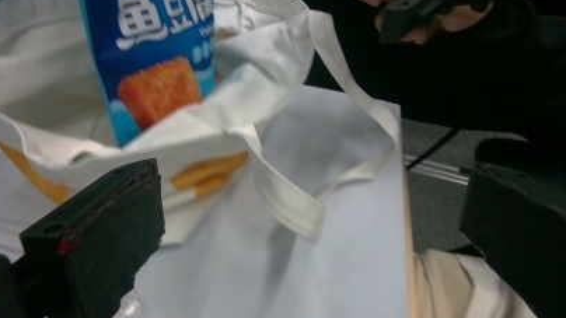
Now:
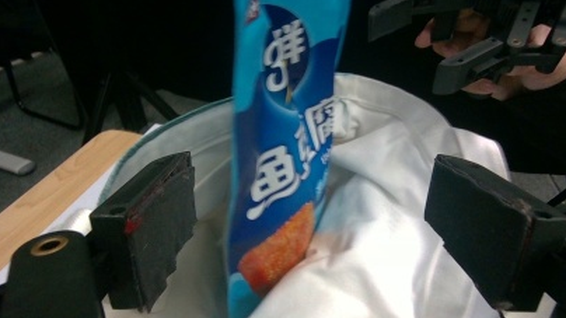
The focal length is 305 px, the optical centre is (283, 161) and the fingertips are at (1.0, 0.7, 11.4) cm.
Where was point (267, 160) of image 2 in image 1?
[132, 3]
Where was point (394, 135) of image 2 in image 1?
[277, 29]
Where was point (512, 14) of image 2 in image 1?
out of view
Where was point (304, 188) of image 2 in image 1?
[176, 41]
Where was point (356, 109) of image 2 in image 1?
[250, 11]
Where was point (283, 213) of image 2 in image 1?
[155, 55]
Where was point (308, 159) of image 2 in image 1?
[180, 20]
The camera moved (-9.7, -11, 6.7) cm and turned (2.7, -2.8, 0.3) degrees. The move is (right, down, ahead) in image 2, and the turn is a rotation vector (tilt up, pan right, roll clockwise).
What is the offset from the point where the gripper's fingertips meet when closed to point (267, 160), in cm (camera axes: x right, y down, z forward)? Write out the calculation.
Same point in image 1: (132, 3)
Lens distortion: small
Corrected for the turn = (132, 3) rotated by (-2.7, 2.8, -0.3) degrees = (153, 25)
Parallax in y = 25 - 160 = -135 px
Pixels from centre = 25 - 161 = -136 px
Depth = (focal length × move down - pixels from centre × move ahead) / parallax = (305 × (-11) - (-136) × 6.7) / (-135) = (-3355 - (-911.2)) / (-135) = -2443.8 / (-135) = 18.1 cm
Right of the camera = (x - centre x) × depth / focal length = (267 - 283) × 18.1 / 305 = -0.9 cm
Down from the camera = (y - centre y) × depth / focal length = (160 - 161) × 18.1 / 305 = -0.1 cm
From the fingertips = (right, down, depth) - fingertips = (-0.9, -0.1, 18.1) - (1.0, 0.7, 11.4) = (-1.9, -0.8, 6.7) cm
Is that point where the fingertips would close? no
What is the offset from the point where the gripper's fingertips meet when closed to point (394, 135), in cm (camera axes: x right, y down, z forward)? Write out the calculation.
Same point in image 1: (277, 29)
Lens distortion: small
Corrected for the turn = (277, 29) rotated by (-2.7, 2.8, -0.3) degrees = (291, 46)
Parallax in x = 291 - 394 = -103 px
Pixels from centre = 291 - 283 = 8 px
Depth = (focal length × move right - pixels from centre × move ahead) / parallax = (305 × (-9.7) - 8 × 6.7) / (-103) = (-2958.5 - 53.6) / (-103) = -3012.1 / (-103) = 29.2 cm
Right of the camera = (x - centre x) × depth / focal length = (394 - 283) × 29.2 / 305 = 10.6 cm
Down from the camera = (y - centre y) × depth / focal length = (135 - 161) × 29.2 / 305 = -2.5 cm
From the fingertips = (right, down, depth) - fingertips = (10.6, -2.5, 29.2) - (1.0, 0.7, 11.4) = (9.6, -3.2, 17.8) cm
Is that point where the fingertips would close? no
